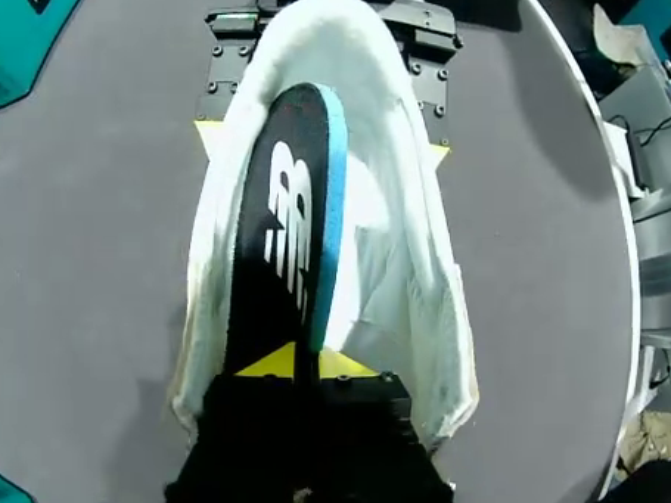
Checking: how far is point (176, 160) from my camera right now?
17.5 centimeters
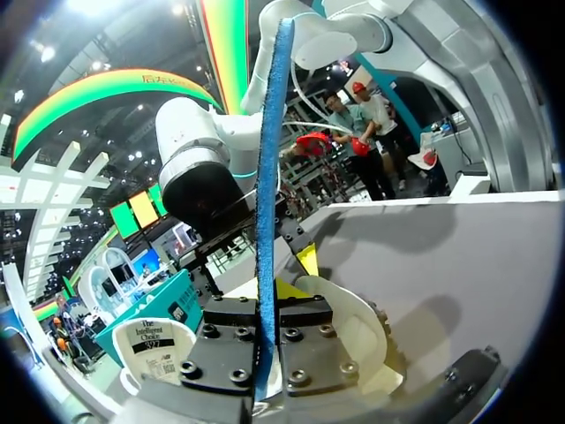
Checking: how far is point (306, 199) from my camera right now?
237.6 centimeters
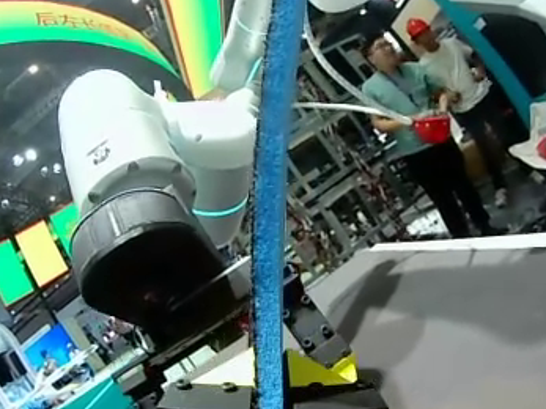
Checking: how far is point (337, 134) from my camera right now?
249.5 centimeters
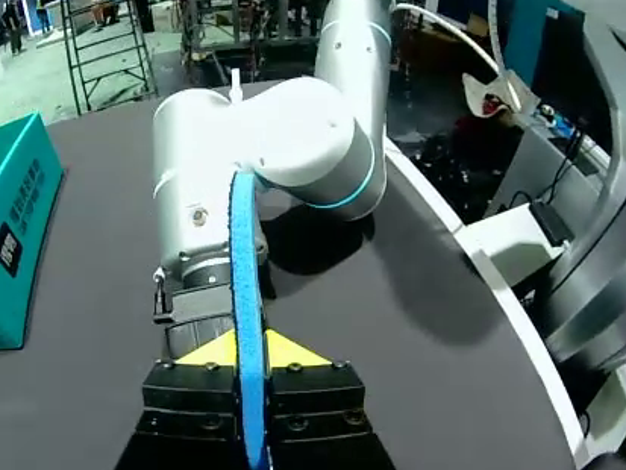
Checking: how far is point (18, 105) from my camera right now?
228.3 centimeters
